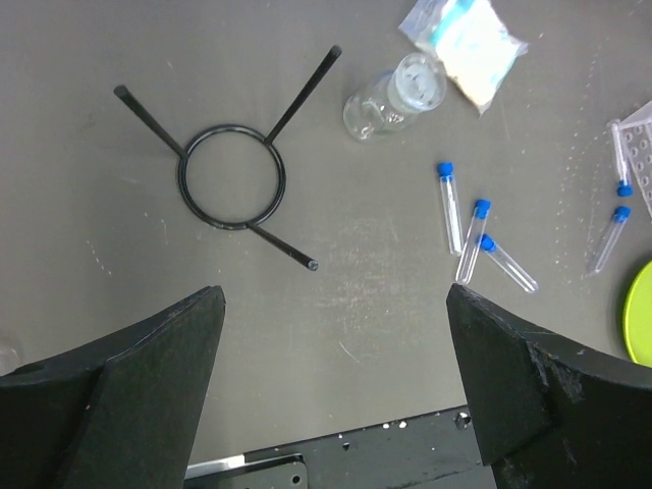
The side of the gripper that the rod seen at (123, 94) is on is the left.
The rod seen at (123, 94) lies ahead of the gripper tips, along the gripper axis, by 178 mm.
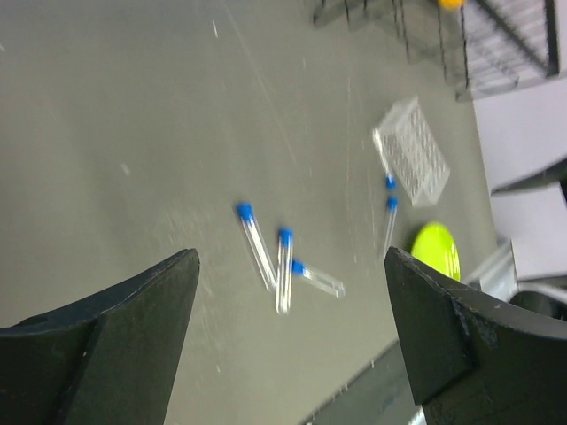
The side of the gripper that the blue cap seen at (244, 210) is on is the left.
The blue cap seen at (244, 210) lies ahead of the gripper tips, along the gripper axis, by 127 mm.
